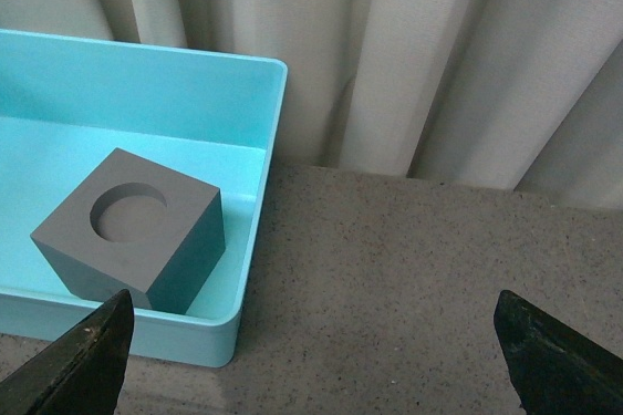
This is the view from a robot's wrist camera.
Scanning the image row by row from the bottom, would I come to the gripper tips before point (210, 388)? No
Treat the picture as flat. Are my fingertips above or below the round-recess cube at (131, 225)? Below
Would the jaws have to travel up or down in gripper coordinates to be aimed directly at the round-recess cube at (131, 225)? Down
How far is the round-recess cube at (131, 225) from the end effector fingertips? Approximately 22.1 centimeters
